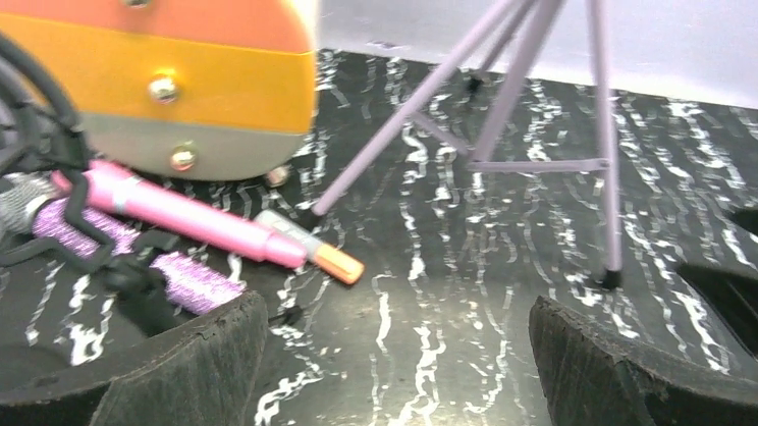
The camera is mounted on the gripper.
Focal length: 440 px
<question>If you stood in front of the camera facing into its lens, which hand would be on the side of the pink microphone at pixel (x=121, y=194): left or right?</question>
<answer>Right</answer>
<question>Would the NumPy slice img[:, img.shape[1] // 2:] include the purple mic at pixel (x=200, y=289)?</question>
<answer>No</answer>
